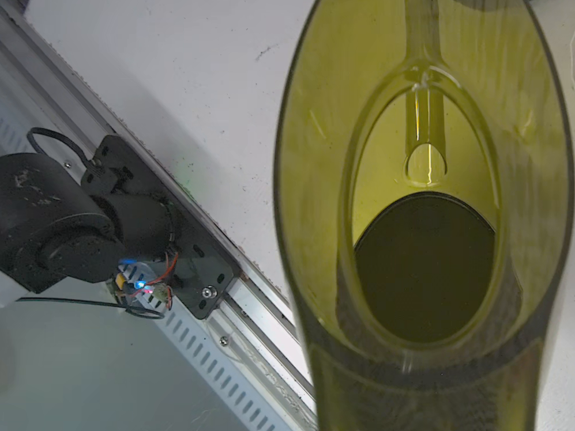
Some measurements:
[request] What is the distance between the camera and the spot at pixel (296,2)? Report lengths in cm. Format: JSON
[reply] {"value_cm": 35.4}
[request] Which is nearer to us in this shot, the spot at pixel (132,3) or the spot at pixel (27,206)? Format: JSON
[reply] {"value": "spot at pixel (27,206)"}
[request] distance from camera to the spot at pixel (242,258)? Report lengths in cm. Format: JSON
[reply] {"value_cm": 39.9}
[request] What's the distance to the spot at pixel (68,214) from the camera position? Report lengths in cm. Format: JSON
[reply] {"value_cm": 31.9}
[request] how far away is the spot at pixel (238,325) from the camera in this shot
Report lengths in cm. Format: JSON
[reply] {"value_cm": 40.6}
[request] the depth at the spot at pixel (121,313)? Report lengths in cm. Format: JSON
[reply] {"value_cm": 47.6}
